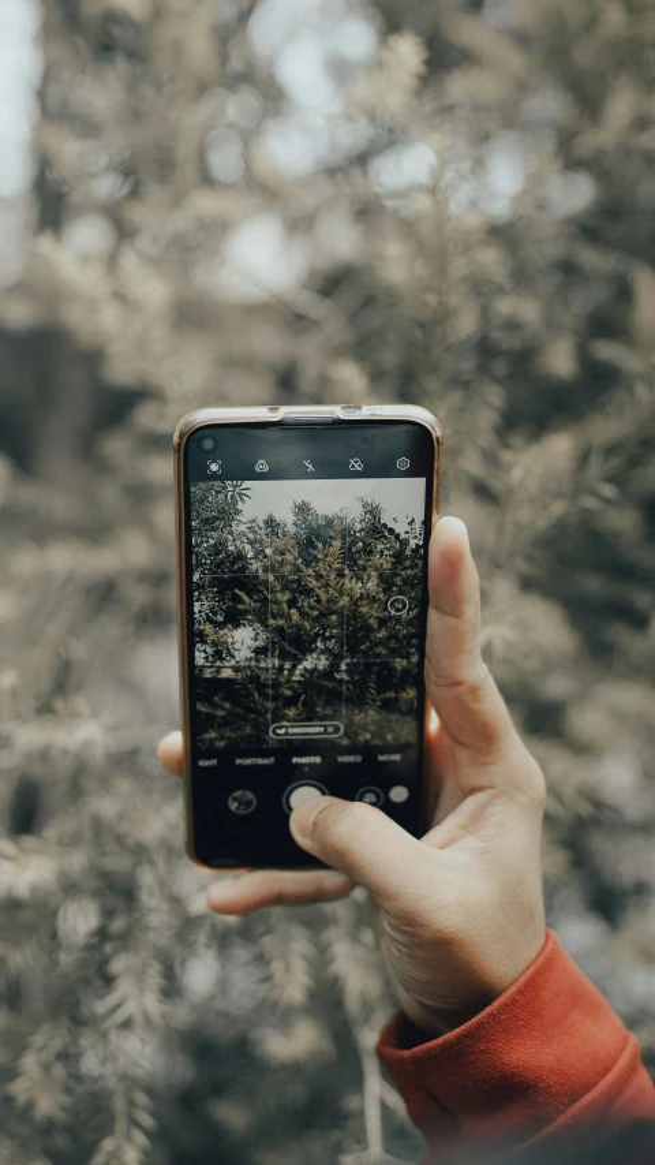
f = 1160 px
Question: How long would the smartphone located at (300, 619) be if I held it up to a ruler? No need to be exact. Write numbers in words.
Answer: Fifteen centimetres.

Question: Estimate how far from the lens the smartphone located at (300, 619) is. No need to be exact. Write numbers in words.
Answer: Thirty-nine centimetres.

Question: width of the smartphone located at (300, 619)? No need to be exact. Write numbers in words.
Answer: Eight centimetres.

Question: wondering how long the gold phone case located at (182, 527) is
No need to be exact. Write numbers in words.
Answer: Fifteen centimetres.

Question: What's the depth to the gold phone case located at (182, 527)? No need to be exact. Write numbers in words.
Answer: Thirty-eight centimetres.

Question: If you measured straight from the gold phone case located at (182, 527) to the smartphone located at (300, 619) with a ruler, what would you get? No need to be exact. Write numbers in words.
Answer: Five centimetres.

